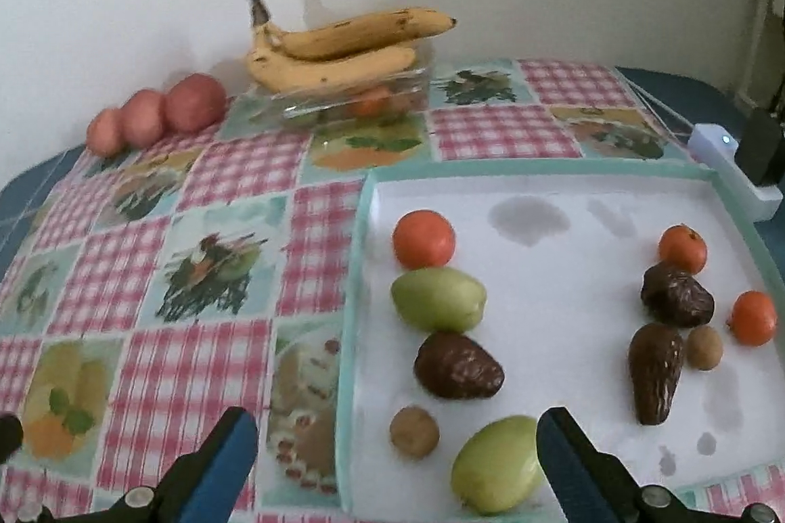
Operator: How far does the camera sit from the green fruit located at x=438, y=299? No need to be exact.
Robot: 214 mm.
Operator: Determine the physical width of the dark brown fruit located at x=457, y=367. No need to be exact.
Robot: 44 mm.
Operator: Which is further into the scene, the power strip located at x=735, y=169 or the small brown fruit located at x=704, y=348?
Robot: The power strip.
